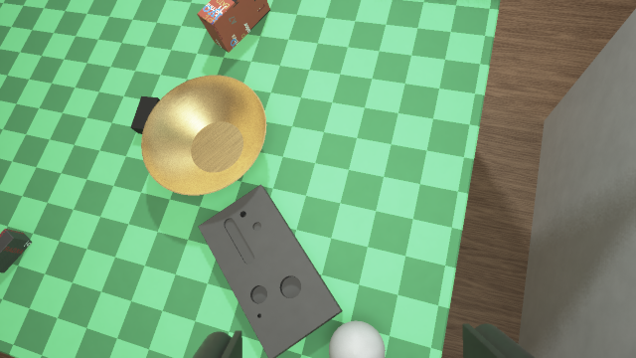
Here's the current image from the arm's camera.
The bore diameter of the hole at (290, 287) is 1 in.
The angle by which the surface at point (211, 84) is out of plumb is 36 deg.
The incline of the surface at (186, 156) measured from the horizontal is 38 deg.
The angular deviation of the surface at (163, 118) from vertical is 40 deg.
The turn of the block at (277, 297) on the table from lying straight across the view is 57 deg.
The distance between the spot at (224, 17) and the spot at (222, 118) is 5 in.
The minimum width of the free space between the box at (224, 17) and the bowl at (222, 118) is 3 in.
